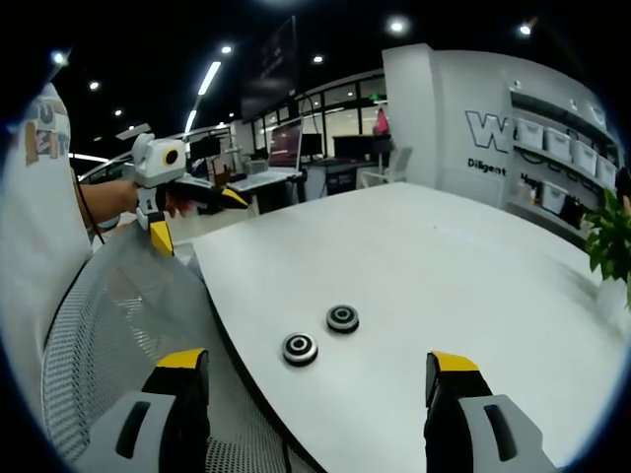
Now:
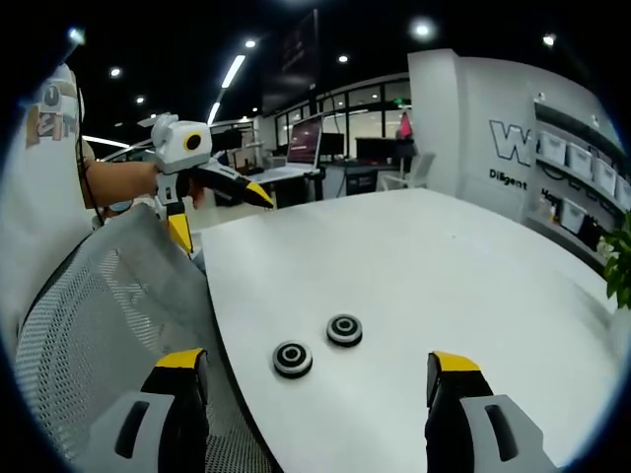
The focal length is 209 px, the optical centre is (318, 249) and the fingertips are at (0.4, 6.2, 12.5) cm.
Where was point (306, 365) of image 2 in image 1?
[312, 353]
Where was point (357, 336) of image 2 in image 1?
[354, 323]
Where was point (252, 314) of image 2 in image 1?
[255, 313]
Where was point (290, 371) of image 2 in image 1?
[298, 360]
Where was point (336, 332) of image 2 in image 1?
[335, 321]
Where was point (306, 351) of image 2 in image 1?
[311, 340]
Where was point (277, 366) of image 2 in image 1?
[286, 355]
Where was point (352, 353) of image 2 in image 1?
[351, 339]
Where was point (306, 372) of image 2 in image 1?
[312, 360]
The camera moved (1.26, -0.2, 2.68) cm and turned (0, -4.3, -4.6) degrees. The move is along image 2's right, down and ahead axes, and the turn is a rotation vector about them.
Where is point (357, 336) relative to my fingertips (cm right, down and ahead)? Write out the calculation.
Match in image 1: (354, 323)
Lens distortion: too large to triangulate
Estimated depth: about 22.3 cm
Right of the camera: about 4.5 cm
Down from the camera: about 10.0 cm
From the fingertips = (right, down, depth) - fingertips = (4.5, 10.0, 22.3) - (0.4, 6.2, 12.5) = (4.1, 3.8, 9.8) cm
Would the fingertips close on that exact spot? no
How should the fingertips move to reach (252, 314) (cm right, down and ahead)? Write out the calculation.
Match in image 1: (255, 313)
Lens distortion: small
Corrected for the turn = (255, 313) rotated by (0, 4.3, 4.6) degrees = (267, 307)
Shift in x = 267 - 252 = 15 px
Pixels from centre = 267 - 318 = -51 px
Depth = (focal length * move right - pixels from centre * move ahead) / shift = (209 * 1.26 - (-51) * 2.68) / 15 = (263.34 - (-136.68)) / 15 = 400.02 / 15 = 26.7 cm
Right of the camera: about -9.0 cm
Down from the camera: about 9.0 cm
From the fingertips = (right, down, depth) - fingertips = (-9.0, 9.0, 26.7) - (0.4, 6.2, 12.5) = (-9.4, 2.8, 14.2) cm
Would the fingertips close on that exact spot? no
